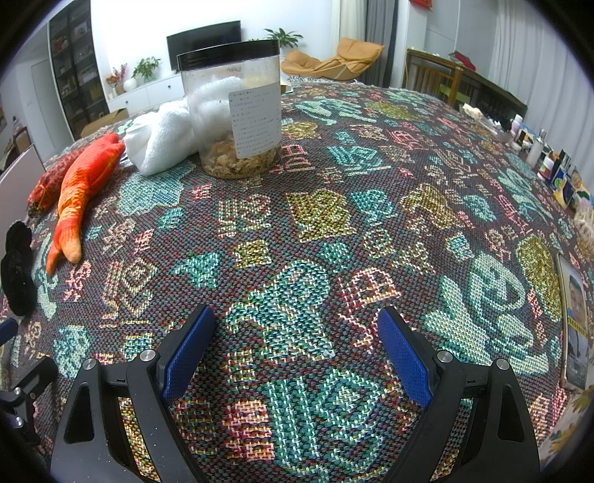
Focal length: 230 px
Tell me if the jar located at <237, 111> is beyond 8 centimeters from the camera.
=> Yes.
Is the spot at <295, 403> nearer the camera than the white plush located at <160, 135> is?
=> Yes.
From the camera's point of view, how much farther is the spot at <289, 162> than the spot at <325, 247>? I need it in cm. Use a full sentence.
=> Along the optical axis, the spot at <289, 162> is offset behind the spot at <325, 247> by 6.6 centimeters.
depth from camera for the spot at <163, 89>
I need it in cm. Use a full sentence.
=> The camera sees the spot at <163, 89> at a depth of 193.5 centimeters.
Depth estimate for the spot at <304, 238>, please. I need it in cm. Use a full sentence.
=> The range from the camera to the spot at <304, 238> is 15.3 centimeters.
distance camera the spot at <248, 101>
I need it in cm. Use a full sentence.
=> Seen from the camera, the spot at <248, 101> lies at a depth of 14.6 centimeters.
Please tell me the depth of the spot at <431, 225> as seen from the camera. I need it in cm. Tell me briefly.
=> The depth at the spot at <431, 225> is 15.8 centimeters.
